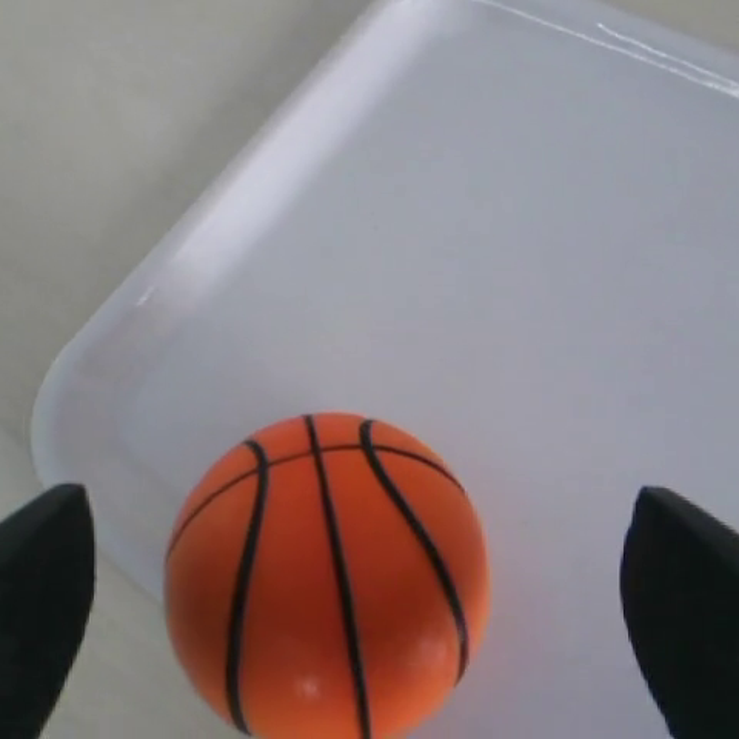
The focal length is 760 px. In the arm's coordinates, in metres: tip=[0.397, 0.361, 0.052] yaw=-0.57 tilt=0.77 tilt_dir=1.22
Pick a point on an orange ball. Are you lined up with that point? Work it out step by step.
Orange ball: pixel (327, 575)
Going straight down, the gripper lands at: (363, 540)
Offset right in the image ≈ -0.005 m
Offset up in the image ≈ -0.005 m
Image right, in the arm's axes = (cos(yaw), sin(yaw)) = (cos(-0.57), sin(-0.57)) = (0.842, -0.540)
Image up, in the arm's axes = (-sin(yaw), cos(yaw)) = (0.540, 0.842)
Move = offset right * image right + offset up * image up = -0.005 * (0.842, -0.540) + (-0.005) * (0.540, 0.842) = (-0.007, -0.002) m
New position = tip + move = (0.397, 0.361) + (-0.007, -0.002) = (0.390, 0.359) m
Length of the move = sqrt((-0.007)^2 + (-0.002)^2) = 0.007 m
Lined up (within 0.02 m)? 0.007 < 0.02, so yes
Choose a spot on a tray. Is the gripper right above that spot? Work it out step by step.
Tray: pixel (616, 248)
Going straight down, the gripper lands at: (363, 540)
Offset right in the image ≈ 0.052 m
Offset up in the image ≈ 0.076 m
Image right, in the arm's axes = (cos(yaw), sin(yaw)) = (cos(-0.57), sin(-0.57)) = (0.842, -0.540)
Image up, in the arm's axes = (-sin(yaw), cos(yaw)) = (0.540, 0.842)
Move = offset right * image right + offset up * image up = 0.052 * (0.842, -0.540) + 0.076 * (0.540, 0.842) = (0.085, 0.036) m
New position = tip + move = (0.397, 0.361) + (0.085, 0.036) = (0.482, 0.397) m
Length of the move = sqrt(0.085^2 + 0.036^2) = 0.092 m
Lined up (within 0.02 m)? 0.092 >= 0.02, so no
